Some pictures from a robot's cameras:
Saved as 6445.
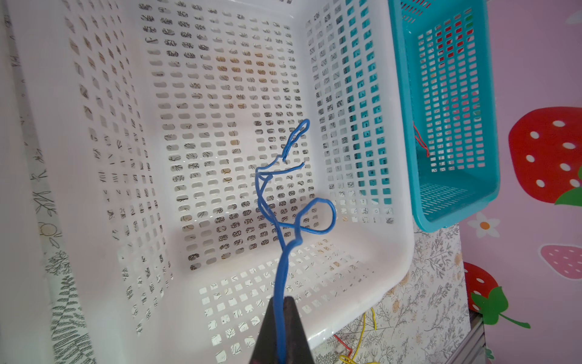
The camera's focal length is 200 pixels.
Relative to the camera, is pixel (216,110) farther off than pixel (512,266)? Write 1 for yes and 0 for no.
0
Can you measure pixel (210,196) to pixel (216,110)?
0.086 m
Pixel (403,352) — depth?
0.384 m
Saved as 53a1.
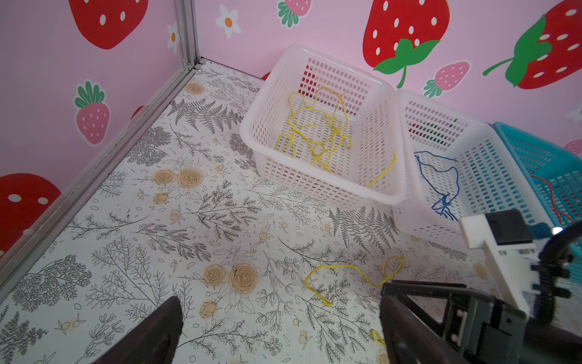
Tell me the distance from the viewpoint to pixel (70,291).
0.238 m
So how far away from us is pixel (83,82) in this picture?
0.310 m
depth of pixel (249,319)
0.266 m
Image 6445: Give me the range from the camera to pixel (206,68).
0.216 m
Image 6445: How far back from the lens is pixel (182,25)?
0.204 m
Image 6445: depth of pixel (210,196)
0.215 m
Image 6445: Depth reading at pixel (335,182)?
0.269 m
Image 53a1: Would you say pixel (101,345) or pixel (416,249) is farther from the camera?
pixel (416,249)
